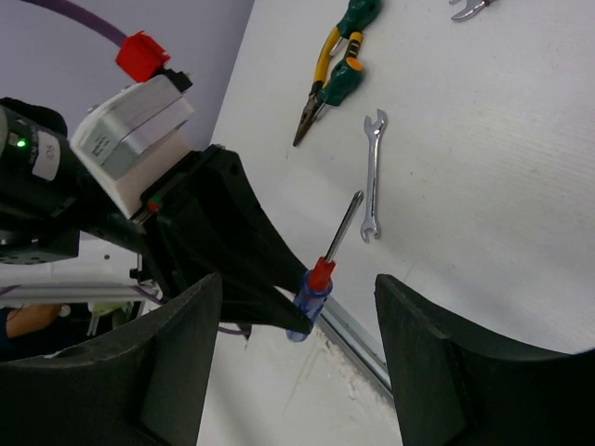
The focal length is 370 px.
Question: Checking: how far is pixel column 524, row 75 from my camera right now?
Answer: The camera is separated from pixel column 524, row 75 by 30 cm.

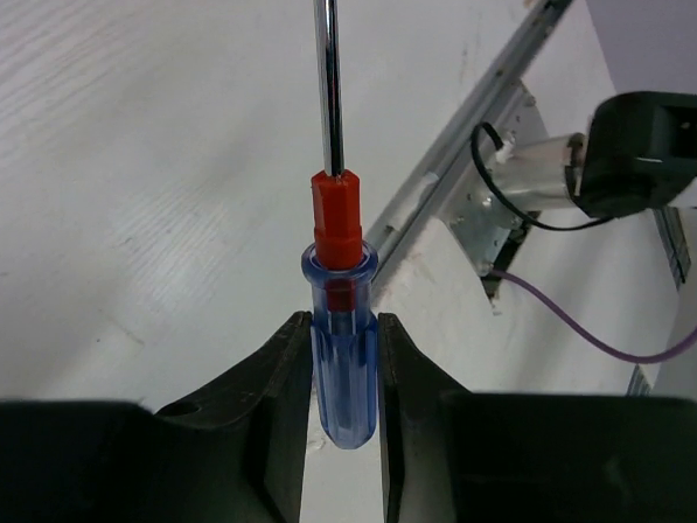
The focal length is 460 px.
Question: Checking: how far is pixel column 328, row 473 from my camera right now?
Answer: The camera is separated from pixel column 328, row 473 by 32 cm.

